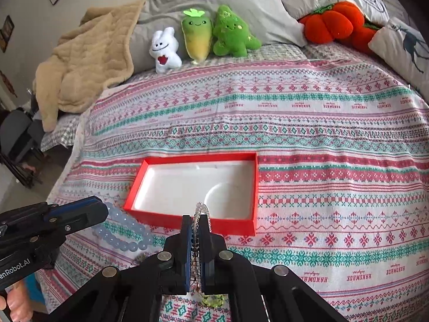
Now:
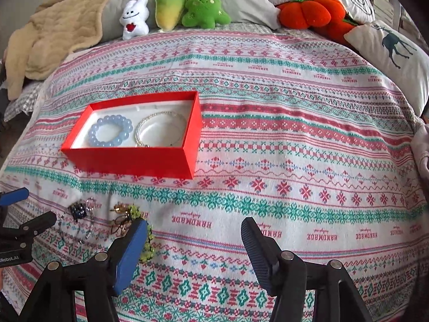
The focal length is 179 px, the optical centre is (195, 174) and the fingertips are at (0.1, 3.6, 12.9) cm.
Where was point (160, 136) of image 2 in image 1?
[225, 197]
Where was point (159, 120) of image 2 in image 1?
[221, 181]
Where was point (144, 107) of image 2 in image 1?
[204, 166]
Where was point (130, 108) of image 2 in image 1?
[189, 166]
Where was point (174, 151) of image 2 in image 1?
[244, 222]
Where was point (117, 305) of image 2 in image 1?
out of view
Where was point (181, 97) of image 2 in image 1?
[240, 158]
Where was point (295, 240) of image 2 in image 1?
[337, 283]
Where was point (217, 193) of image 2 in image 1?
[278, 250]
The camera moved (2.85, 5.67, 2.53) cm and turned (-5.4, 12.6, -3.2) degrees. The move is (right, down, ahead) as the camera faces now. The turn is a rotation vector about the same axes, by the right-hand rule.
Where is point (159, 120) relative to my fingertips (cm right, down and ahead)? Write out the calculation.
In image 1: (221, 181)
Lens distortion: too large to triangulate
Depth by eye ~ 21.8 cm
Right of the camera ~ -4.6 cm
Down from the camera ~ -7.0 cm
From the fingertips = (right, down, depth) - fingertips = (-4.6, -7.0, 21.8) - (0.1, 3.6, 12.9) = (-4.7, -10.6, 8.9) cm
If I closed now, would that point be between the fingertips? no
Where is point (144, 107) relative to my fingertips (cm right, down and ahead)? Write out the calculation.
In image 1: (204, 166)
Lens distortion: too large to triangulate
Depth by eye ~ 22.9 cm
Right of the camera ~ -7.1 cm
Down from the camera ~ -9.4 cm
From the fingertips = (right, down, depth) - fingertips = (-7.1, -9.4, 22.9) - (0.1, 3.6, 12.9) = (-7.2, -13.0, 10.0) cm
If I closed now, would that point be between the fingertips? no
